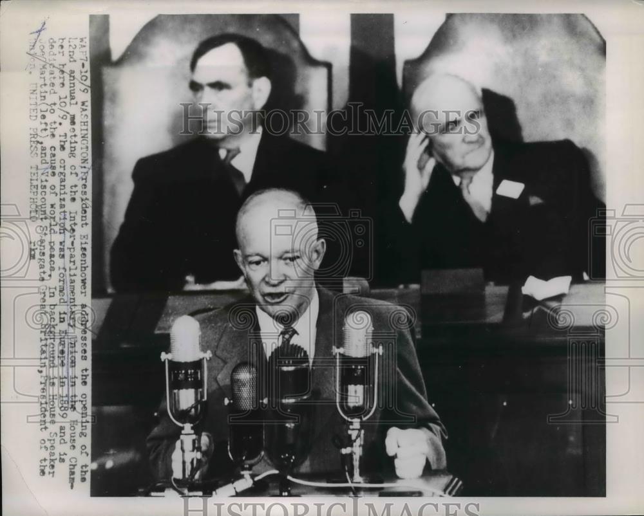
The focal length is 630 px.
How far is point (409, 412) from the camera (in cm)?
111.7
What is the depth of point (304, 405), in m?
1.11
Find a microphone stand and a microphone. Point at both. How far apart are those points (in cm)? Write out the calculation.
Microphone stand: at (356, 421), depth: about 111.2 cm
Microphone: at (356, 383), depth: about 111.2 cm
Difference in the image plane: about 6.7 cm
Depth difference = 111.2 - 111.2 = 0.0 cm
Distance = sqrt(difference in the image plane^2 + depth difference^2) = sqrt(6.7^2 + 0.0^2) = 6.7 cm
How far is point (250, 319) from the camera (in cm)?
111.7
